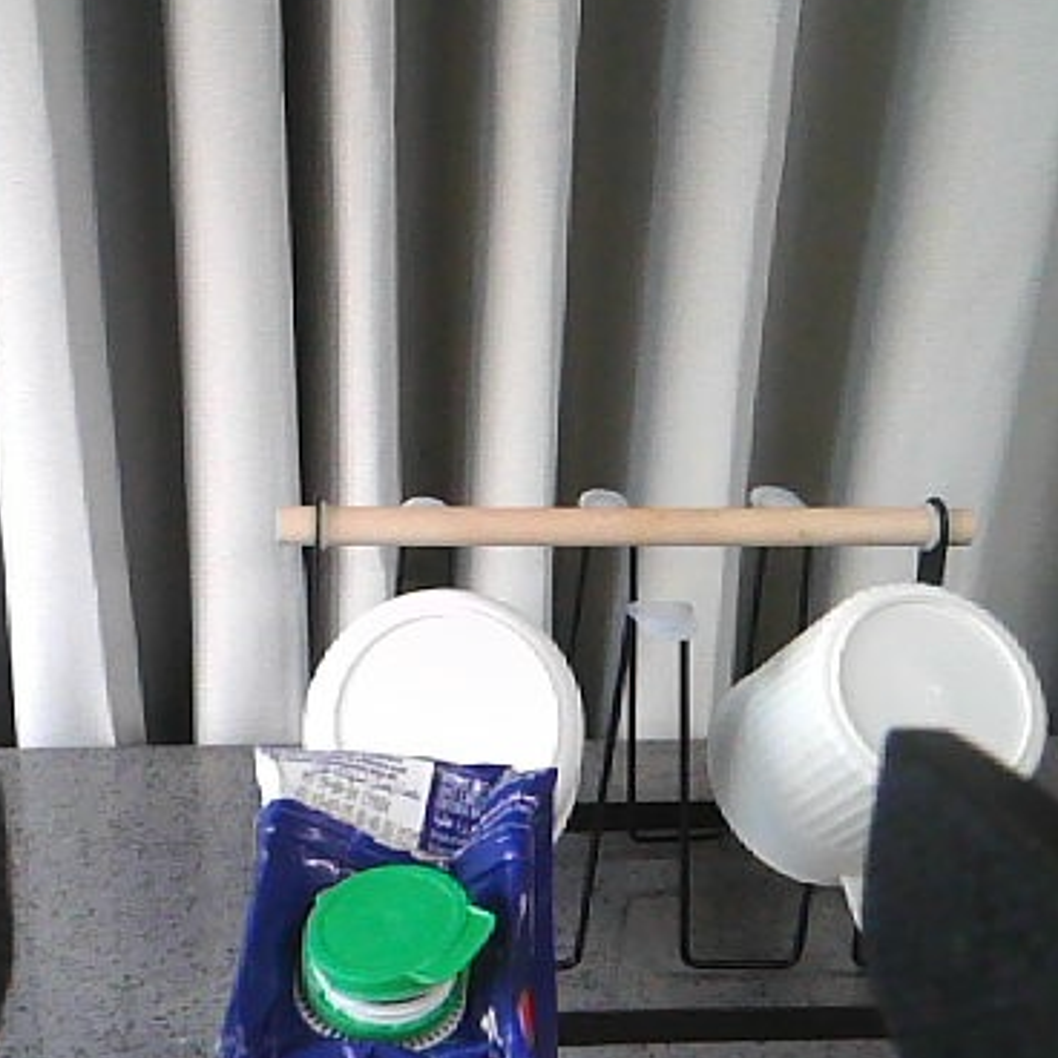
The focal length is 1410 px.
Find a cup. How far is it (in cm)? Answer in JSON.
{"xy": [904, 654], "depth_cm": 44.8}
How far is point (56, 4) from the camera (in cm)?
55.3
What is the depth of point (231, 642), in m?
0.665
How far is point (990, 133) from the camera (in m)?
0.578
